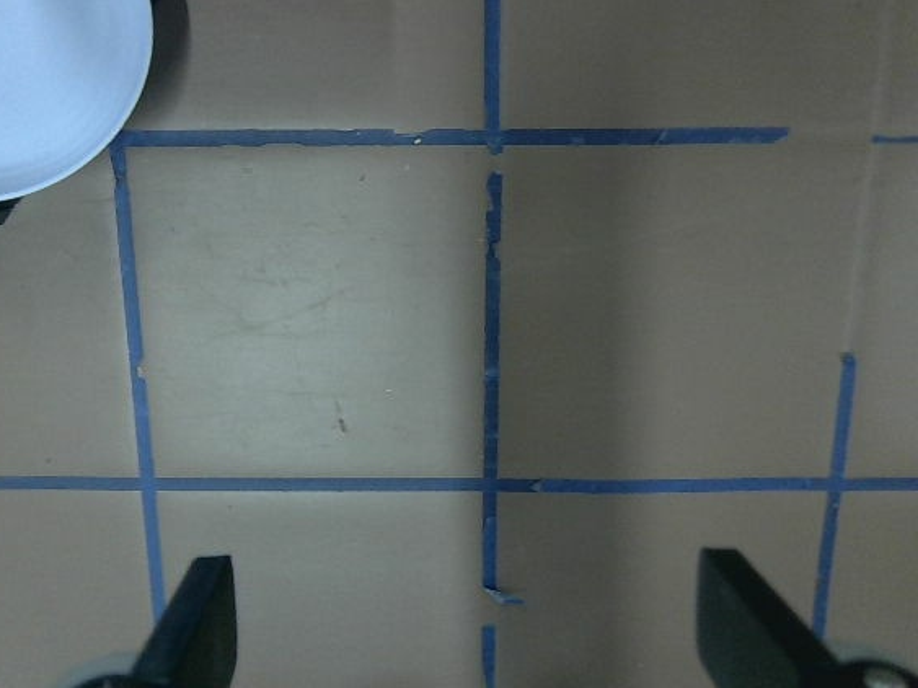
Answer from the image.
Estimate the distance from the fingertips to the plate at pixel <13, 23>.
approx. 44.2 cm
